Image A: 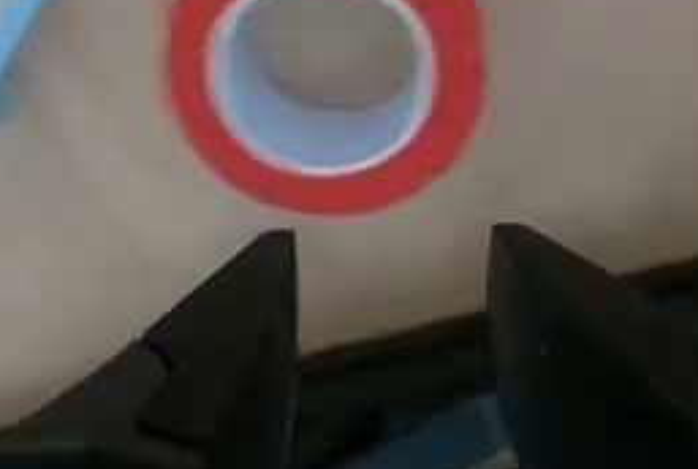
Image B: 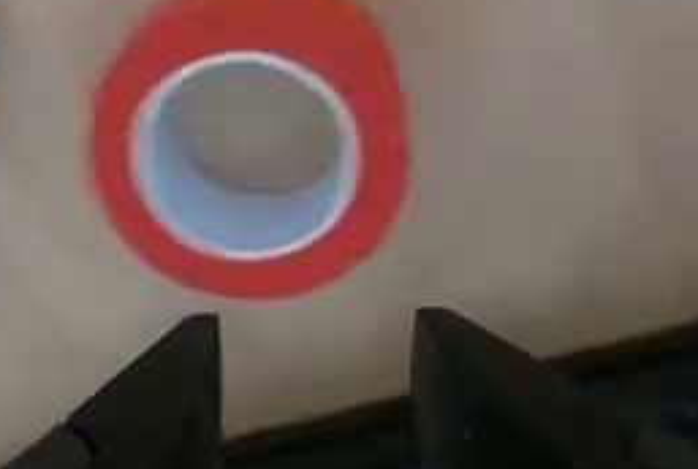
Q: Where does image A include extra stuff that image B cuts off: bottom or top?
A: Bottom.
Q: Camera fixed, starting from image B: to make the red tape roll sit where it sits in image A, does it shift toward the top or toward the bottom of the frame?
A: Toward the top.
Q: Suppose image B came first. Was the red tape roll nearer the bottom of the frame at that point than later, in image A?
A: Yes.
